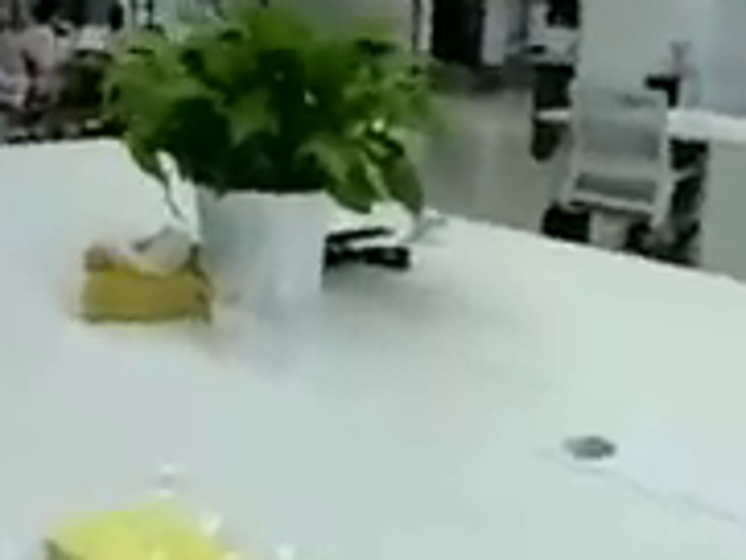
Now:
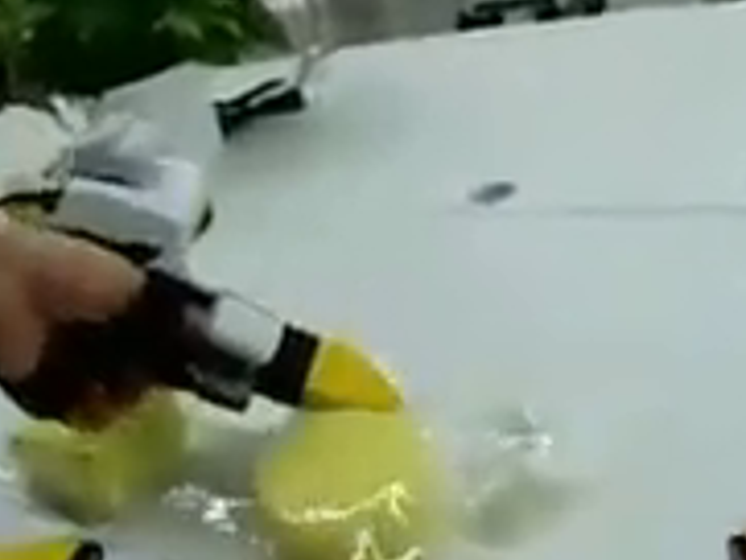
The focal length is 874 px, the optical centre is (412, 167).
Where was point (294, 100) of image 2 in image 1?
[398, 259]
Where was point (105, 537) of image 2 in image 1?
out of view
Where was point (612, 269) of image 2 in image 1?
out of view
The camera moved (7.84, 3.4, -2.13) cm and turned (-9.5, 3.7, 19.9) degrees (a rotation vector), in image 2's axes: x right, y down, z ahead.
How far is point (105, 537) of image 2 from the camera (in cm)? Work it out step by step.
In image 1: out of view, so can't triangulate
Depth: about 39.6 cm
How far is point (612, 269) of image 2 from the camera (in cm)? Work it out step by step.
In image 1: out of view, so can't triangulate
Depth: about 52.0 cm
